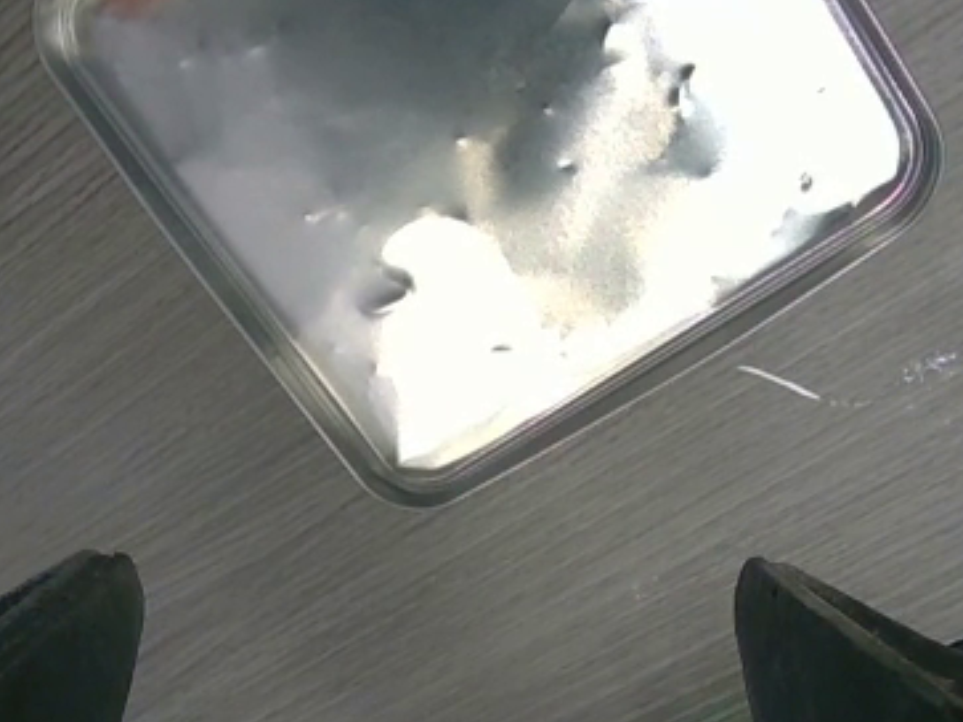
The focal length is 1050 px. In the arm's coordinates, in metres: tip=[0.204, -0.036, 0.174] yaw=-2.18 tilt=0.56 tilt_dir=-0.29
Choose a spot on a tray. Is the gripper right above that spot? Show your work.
Tray: pixel (505, 104)
Where the gripper would land: (547, 318)
Gap right in the image: about -0.013 m
Gap up in the image: about 0.058 m
Image right, in the arm's axes = (cos(yaw), sin(yaw)) = (cos(-2.18), sin(-2.18)) = (-0.572, -0.820)
Image up, in the arm's axes = (-sin(yaw), cos(yaw)) = (0.820, -0.572)
Move = gap right * image right + gap up * image up = -0.013 * (-0.572, -0.820) + 0.058 * (0.820, -0.572) = (0.055, -0.023) m
Target = tip + move = (0.204, -0.036) + (0.055, -0.023) = (0.259, -0.059) m
Distance to move = sqrt(0.055^2 + (-0.023)^2) = 0.060 m
Lined up (within 0.02 m)? 0.060 >= 0.02, so no
